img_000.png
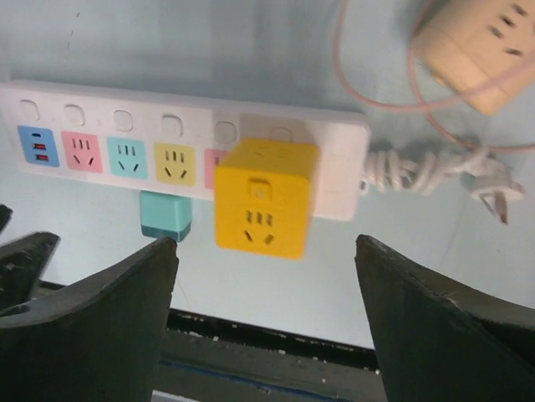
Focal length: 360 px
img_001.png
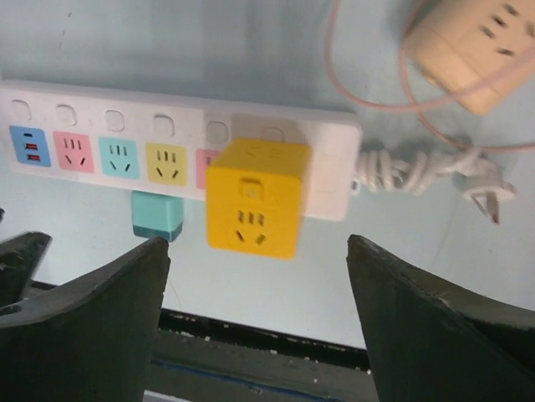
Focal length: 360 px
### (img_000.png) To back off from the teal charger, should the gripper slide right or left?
Right.

